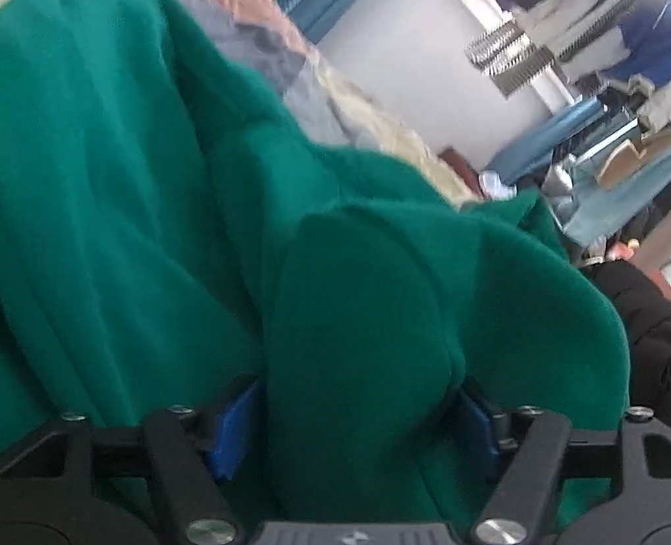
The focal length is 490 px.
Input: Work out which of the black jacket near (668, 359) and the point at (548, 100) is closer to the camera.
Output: The black jacket near (668, 359).
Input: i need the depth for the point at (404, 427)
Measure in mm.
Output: Roughly 127 millimeters.
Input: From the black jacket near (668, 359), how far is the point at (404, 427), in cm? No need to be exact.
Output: Roughly 62 centimeters.
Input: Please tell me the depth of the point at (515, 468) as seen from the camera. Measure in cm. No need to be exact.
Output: Roughly 7 centimeters.
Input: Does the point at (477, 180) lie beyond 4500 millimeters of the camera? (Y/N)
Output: N.
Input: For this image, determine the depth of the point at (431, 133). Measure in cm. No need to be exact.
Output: Roughly 242 centimeters.
